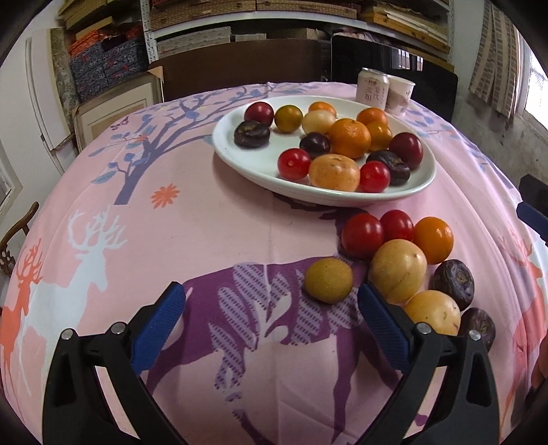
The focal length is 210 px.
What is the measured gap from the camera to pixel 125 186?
0.693 feet

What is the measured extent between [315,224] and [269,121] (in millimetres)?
154

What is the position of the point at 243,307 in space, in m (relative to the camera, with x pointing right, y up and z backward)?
(-0.017, -0.051, -0.123)

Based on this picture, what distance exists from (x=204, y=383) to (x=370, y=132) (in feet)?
0.906

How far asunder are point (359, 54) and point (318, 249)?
9.630ft

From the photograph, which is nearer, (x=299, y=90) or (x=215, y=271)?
(x=215, y=271)

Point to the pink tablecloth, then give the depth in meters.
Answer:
(206,240), 0.157 meters

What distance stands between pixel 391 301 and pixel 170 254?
0.157 m

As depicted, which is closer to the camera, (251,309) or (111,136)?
(251,309)

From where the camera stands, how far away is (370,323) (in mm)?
93

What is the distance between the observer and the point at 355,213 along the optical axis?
0.169 m

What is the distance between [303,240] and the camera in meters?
0.154

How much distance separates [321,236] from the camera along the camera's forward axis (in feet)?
0.509

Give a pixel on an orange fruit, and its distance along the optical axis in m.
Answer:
(433, 240), 0.117 m

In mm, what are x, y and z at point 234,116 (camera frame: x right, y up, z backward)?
(-47, 140, -244)

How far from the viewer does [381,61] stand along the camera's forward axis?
1.672m

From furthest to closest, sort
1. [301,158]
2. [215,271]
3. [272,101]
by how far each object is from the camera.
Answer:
1. [272,101]
2. [301,158]
3. [215,271]

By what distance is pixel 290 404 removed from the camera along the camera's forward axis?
83mm

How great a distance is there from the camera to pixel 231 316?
0.119 metres
